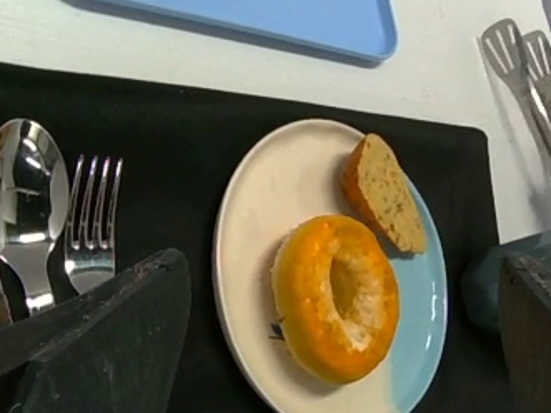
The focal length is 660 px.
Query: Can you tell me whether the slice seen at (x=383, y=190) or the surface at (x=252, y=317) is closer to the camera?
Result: The surface at (x=252, y=317)
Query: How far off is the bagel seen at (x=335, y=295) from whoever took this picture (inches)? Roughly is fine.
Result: 16 inches
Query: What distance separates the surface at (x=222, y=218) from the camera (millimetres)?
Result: 375 millimetres
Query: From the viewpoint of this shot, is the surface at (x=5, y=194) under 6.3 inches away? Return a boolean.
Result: False
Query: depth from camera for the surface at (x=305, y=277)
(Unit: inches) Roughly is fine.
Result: 14 inches
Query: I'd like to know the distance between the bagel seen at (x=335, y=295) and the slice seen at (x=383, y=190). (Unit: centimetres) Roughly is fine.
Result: 9 centimetres
